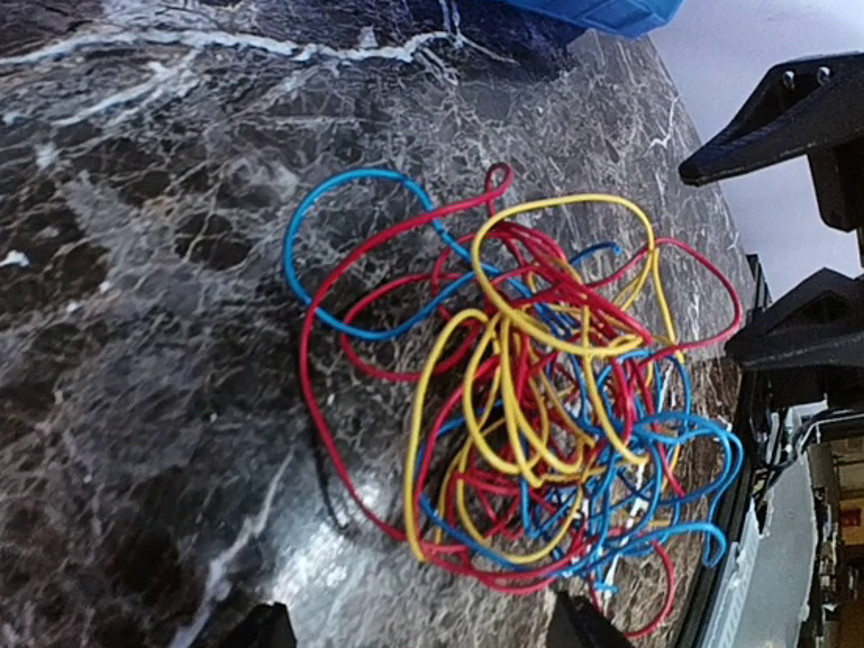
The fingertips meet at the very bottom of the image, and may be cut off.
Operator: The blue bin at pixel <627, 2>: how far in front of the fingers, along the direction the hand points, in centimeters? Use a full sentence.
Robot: Along where the gripper points, the separation between its tips and the blue bin at pixel <627, 2> is 24.6 centimeters.
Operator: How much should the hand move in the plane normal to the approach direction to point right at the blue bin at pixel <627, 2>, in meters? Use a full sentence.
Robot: In the gripper frame, pointing the fingers straight at the blue bin at pixel <627, 2> calls for a shift of 0.121 meters to the right and 0.167 meters up.
